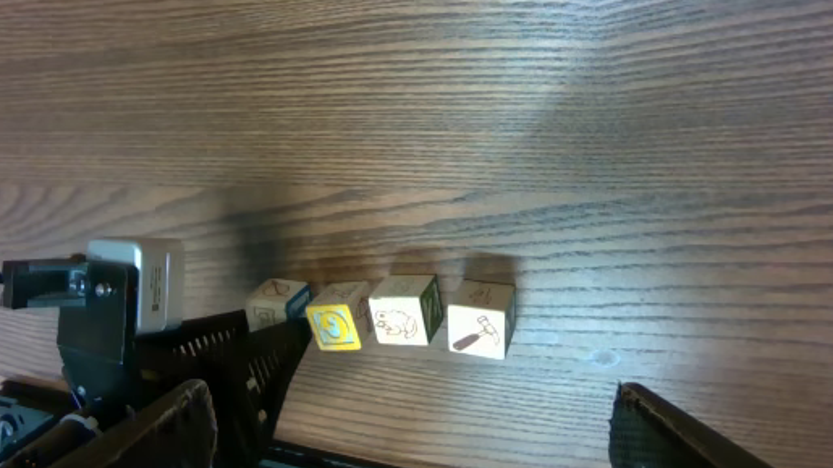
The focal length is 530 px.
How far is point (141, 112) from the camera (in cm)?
33.9
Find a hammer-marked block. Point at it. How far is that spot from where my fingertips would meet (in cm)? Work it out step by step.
Where the fingertips would meet: at (408, 411), depth ≈ 9.5 cm
Hammer-marked block: at (481, 327), depth ≈ 27.0 cm
Ahead = object depth − fingertip depth = 27.0 − 9.5 = 17.5 cm
Right of the fingertips ≈ 3.7 cm
Down from the fingertips ≈ 2.2 cm
Straight-line distance = √(ahead² + right² + down²) = √(17.5² + 3.7² + 2.2²) = 18.0 cm
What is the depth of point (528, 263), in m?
0.281
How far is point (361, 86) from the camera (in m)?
0.279
